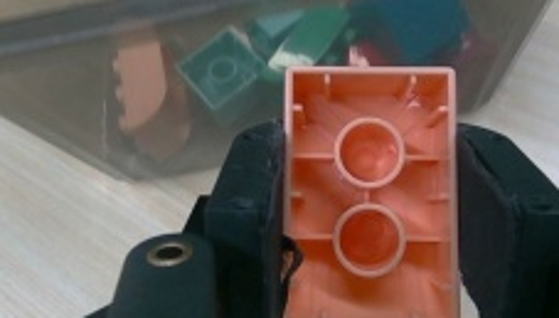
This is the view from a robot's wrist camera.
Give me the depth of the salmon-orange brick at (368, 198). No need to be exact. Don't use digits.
ninety-eight millimetres
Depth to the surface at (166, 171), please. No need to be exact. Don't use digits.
two hundred forty-seven millimetres
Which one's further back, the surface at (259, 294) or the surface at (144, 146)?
the surface at (144, 146)
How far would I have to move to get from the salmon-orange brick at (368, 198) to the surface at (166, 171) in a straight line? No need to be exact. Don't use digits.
one hundred sixty-three millimetres
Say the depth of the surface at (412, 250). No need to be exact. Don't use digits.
ninety-six millimetres
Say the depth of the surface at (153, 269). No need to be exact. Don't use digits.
sixty-nine millimetres
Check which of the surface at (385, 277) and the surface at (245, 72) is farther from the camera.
the surface at (245, 72)
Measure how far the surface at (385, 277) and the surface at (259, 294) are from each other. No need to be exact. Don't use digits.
twenty-eight millimetres
